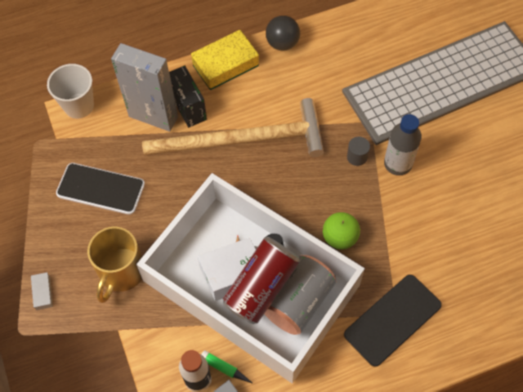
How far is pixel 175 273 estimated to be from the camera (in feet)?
4.388

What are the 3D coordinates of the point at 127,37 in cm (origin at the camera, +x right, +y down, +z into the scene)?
(-42.0, -49.7, 251.2)

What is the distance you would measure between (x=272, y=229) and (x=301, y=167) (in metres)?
0.146

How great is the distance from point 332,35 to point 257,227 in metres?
0.436

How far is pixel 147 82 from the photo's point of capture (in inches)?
52.79

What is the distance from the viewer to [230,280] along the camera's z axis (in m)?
1.250

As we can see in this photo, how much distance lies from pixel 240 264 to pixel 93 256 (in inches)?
9.47

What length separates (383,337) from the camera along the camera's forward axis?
4.194 feet

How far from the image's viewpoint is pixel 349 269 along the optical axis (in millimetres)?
1279

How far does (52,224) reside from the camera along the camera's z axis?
138.5 centimetres

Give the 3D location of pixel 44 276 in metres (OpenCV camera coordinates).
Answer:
(-0.360, 0.133, 1.325)

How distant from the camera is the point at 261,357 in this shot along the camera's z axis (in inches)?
48.97

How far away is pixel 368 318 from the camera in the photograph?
1.293m

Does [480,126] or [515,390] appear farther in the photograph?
[515,390]

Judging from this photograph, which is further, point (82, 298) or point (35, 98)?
point (35, 98)

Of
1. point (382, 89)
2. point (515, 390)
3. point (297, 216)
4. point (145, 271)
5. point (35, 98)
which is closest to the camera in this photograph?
point (145, 271)

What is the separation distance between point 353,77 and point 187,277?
1.644 feet
